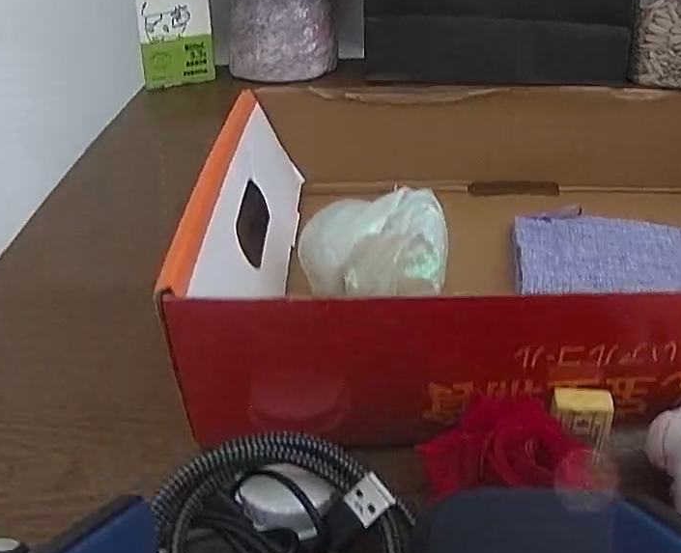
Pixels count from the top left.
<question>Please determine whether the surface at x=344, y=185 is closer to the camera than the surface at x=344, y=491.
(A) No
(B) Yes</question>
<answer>(A) No</answer>
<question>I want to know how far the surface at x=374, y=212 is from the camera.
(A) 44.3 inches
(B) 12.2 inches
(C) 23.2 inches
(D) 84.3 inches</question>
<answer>(B) 12.2 inches</answer>
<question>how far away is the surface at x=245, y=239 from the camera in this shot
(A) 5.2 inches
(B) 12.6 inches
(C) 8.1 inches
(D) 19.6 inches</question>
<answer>(B) 12.6 inches</answer>
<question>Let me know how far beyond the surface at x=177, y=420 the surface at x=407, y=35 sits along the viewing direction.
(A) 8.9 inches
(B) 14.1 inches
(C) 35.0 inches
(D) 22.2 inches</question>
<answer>(B) 14.1 inches</answer>
